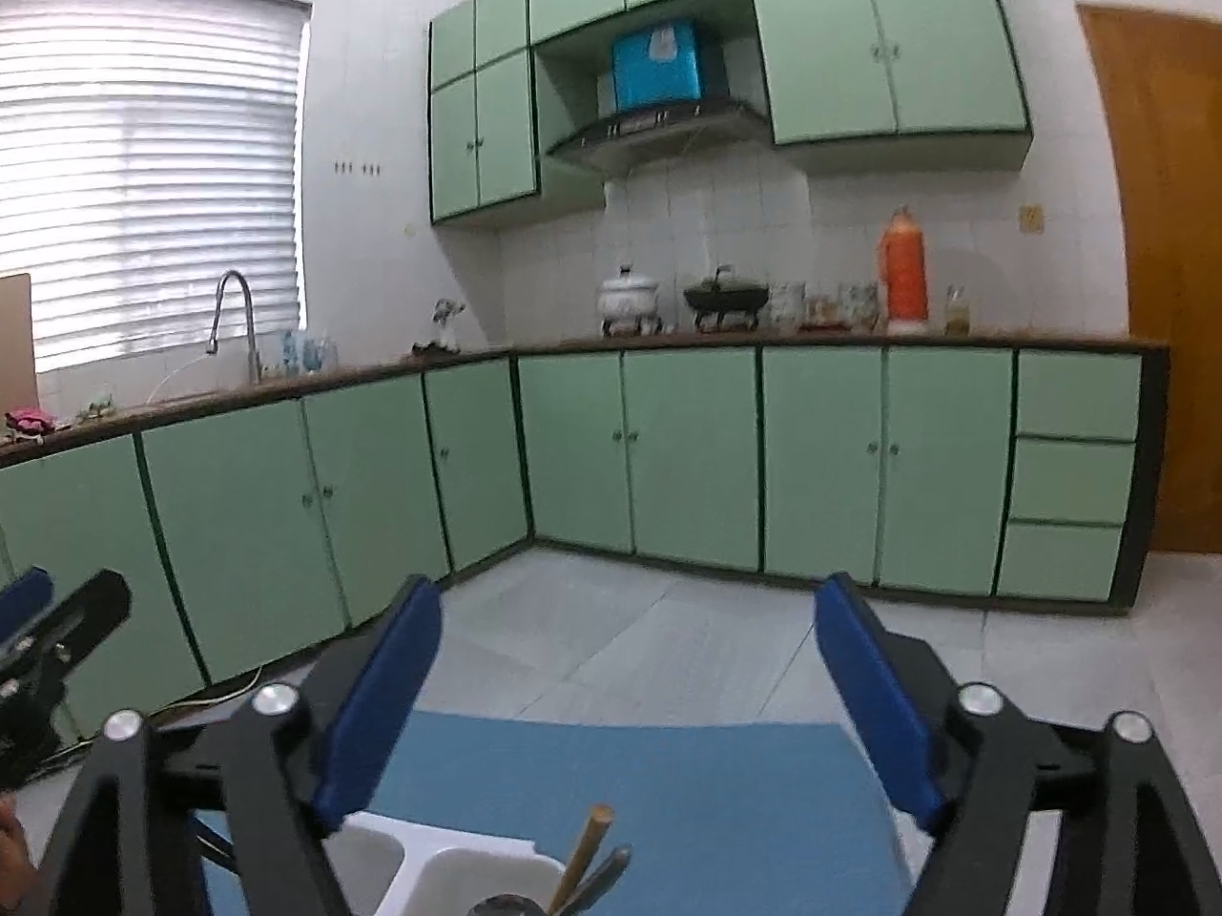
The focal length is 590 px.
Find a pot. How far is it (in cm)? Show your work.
Pixel: (629, 297)
Endpoints: (598, 296), (656, 296)
Size in the image = 656 - 598 = 58 px
True size ≈ 20.7 cm
Depth = focal length * true size / size in the image = 590 * 20.7 / 58 = 210.6 cm
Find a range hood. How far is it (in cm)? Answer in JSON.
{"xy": [666, 129], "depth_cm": 171.6}
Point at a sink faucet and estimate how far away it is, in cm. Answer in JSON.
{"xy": [237, 275], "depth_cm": 144.9}
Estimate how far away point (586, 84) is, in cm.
218.6
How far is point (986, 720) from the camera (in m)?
0.07
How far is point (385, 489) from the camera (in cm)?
164.4
